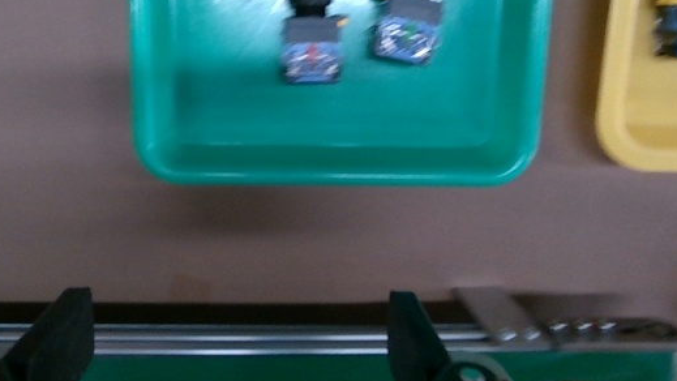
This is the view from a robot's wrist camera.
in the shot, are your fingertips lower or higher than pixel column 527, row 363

higher

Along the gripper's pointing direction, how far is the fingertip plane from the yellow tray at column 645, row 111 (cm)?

17.5 centimetres

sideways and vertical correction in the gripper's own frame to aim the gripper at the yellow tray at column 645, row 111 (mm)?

right: 258 millimetres, then up: 46 millimetres

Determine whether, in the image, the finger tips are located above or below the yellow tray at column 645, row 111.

below

